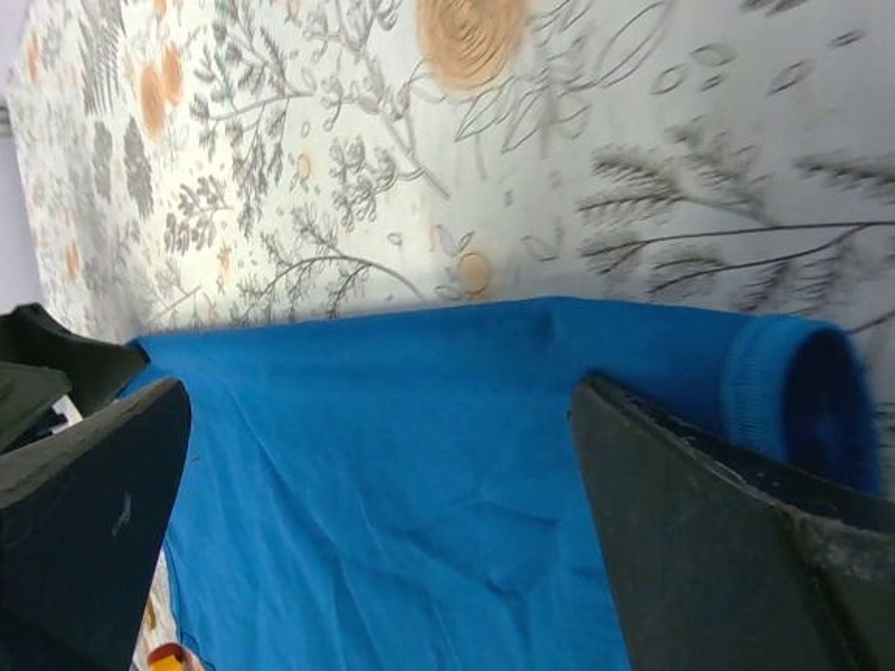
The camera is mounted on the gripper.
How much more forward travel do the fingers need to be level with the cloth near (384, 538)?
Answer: It's 6 millimetres.
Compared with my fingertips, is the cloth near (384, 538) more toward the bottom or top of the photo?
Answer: The cloth near (384, 538) is closer to the bottom edge than the fingertips.
